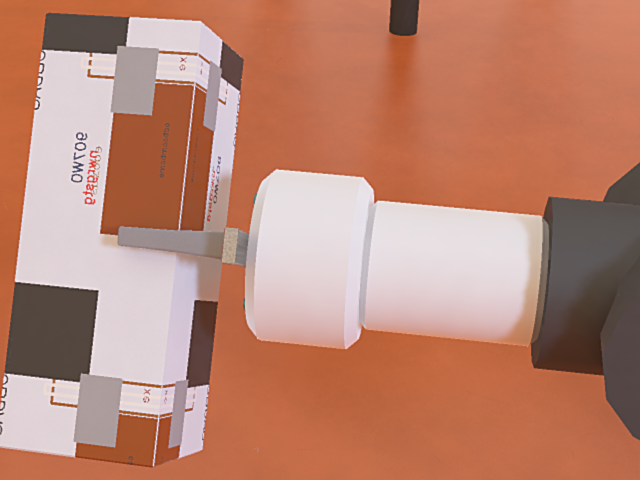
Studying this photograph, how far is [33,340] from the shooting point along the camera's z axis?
1.625 feet

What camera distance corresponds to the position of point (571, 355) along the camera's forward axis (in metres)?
0.485

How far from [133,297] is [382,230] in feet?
0.342

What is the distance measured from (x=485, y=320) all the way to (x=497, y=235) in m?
0.035

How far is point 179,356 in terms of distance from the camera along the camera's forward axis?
19.79 inches

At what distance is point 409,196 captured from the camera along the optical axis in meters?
0.891

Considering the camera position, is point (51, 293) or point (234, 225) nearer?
point (51, 293)

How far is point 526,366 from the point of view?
2.330 ft

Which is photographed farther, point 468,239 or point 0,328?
point 0,328

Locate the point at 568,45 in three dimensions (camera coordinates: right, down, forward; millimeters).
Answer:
(241, -188, 1175)

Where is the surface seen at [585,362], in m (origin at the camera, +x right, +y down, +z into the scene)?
(0.107, 0.049, 0.487)

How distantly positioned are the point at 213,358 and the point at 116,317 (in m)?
0.222

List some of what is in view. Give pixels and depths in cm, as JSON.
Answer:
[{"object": "box", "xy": [92, 295], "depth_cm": 49.2}]

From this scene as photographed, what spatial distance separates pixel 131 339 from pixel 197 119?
94 mm

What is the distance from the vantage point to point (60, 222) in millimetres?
497

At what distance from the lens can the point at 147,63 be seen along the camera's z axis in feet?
1.623

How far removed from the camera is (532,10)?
126.2cm

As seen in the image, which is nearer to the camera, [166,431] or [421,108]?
[166,431]
